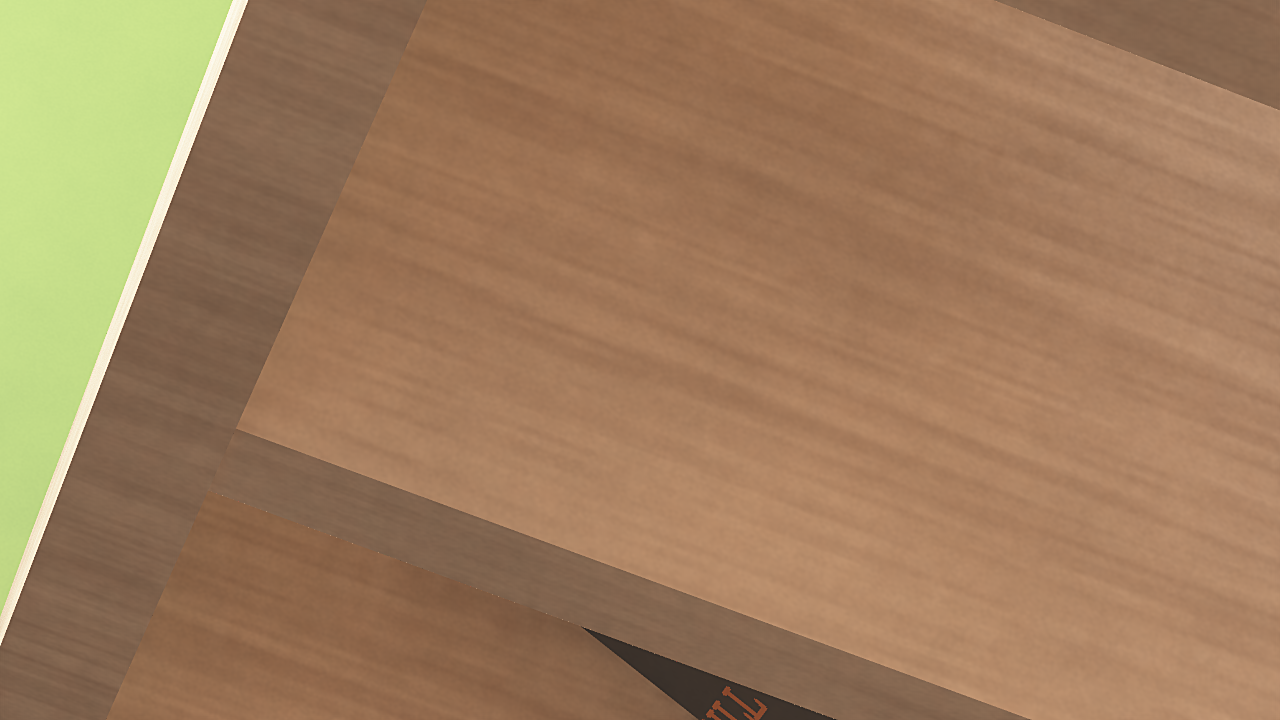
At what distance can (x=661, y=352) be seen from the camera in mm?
509

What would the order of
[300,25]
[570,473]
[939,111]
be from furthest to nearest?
[939,111], [570,473], [300,25]

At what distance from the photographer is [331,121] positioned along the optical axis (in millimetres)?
435

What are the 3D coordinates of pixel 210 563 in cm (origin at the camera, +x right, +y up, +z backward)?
(-6.0, -2.8, -63.0)

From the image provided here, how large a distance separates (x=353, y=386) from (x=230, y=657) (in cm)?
13.6

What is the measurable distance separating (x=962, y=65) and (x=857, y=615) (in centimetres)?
7.6

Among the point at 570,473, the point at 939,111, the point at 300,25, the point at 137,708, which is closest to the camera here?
the point at 300,25

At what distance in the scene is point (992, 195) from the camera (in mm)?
532

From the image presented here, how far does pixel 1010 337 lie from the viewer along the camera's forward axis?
1.716 feet

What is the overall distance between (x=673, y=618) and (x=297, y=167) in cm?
8.3

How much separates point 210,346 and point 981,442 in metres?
0.094

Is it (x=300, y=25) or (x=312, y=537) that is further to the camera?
(x=312, y=537)

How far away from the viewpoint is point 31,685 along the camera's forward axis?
21.71 inches

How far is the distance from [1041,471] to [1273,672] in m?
0.035

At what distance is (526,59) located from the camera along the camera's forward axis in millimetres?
522

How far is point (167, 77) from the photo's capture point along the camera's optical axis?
99.9 centimetres

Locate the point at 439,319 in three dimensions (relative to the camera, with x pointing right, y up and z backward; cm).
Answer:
(-2.2, 0.5, -50.3)

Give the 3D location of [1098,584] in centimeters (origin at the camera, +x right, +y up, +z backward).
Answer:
(5.2, -2.5, -51.0)

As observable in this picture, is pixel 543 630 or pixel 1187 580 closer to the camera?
pixel 1187 580

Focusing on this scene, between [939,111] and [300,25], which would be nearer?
[300,25]

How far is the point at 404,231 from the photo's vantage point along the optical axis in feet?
1.662

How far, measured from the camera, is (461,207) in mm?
510

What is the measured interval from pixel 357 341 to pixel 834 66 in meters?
0.073
